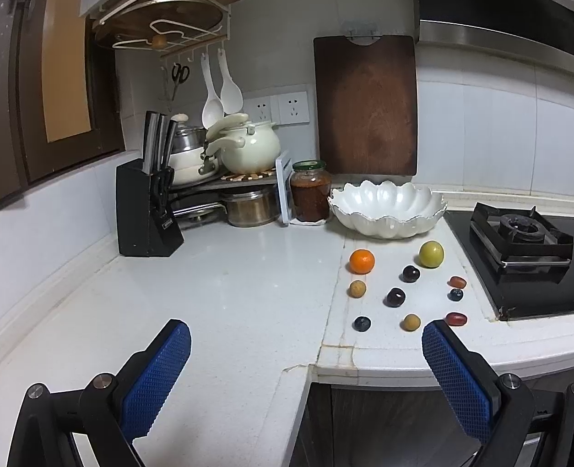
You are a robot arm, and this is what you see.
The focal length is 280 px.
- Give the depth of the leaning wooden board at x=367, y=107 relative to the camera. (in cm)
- 66.0 centimeters from the camera.
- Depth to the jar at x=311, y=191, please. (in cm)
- Its depth is about 66.5 centimeters.
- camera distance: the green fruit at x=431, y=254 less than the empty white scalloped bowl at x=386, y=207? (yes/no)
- yes
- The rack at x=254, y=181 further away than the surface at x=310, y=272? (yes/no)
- yes
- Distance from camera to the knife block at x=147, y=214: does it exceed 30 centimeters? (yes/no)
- yes
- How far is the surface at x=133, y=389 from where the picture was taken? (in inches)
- 2.6 inches from the camera.
